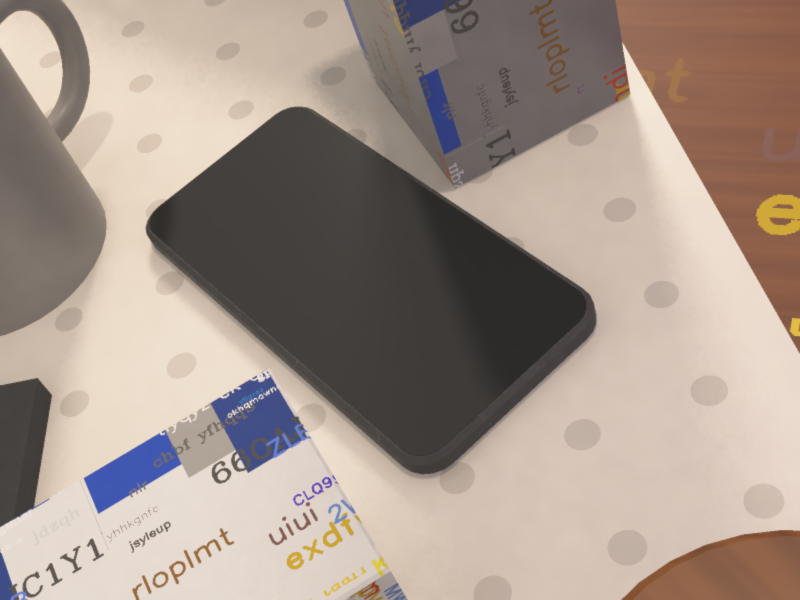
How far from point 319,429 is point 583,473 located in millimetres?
80

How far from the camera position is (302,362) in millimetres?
381

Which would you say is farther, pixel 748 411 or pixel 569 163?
pixel 569 163

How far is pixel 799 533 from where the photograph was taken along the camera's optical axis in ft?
0.608

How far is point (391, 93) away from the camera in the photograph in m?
0.441

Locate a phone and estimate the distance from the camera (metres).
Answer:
(372,286), 0.392 metres

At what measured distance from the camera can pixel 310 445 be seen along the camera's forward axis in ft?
0.923

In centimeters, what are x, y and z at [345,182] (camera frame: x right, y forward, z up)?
(-1.8, 42.4, 3.9)

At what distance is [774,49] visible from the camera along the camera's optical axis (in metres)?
0.422

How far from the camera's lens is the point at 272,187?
1.415ft

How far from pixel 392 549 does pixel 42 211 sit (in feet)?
0.544

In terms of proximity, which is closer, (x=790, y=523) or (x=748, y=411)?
(x=790, y=523)

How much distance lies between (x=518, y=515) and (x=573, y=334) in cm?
5.6

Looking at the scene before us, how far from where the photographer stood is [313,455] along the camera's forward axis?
27.9 cm

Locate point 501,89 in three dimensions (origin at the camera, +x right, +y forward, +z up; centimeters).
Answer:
(3.2, 39.9, 6.6)

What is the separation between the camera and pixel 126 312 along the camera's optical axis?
0.424m

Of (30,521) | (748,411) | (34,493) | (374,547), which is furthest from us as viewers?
(34,493)

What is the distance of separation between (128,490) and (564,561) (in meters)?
0.115
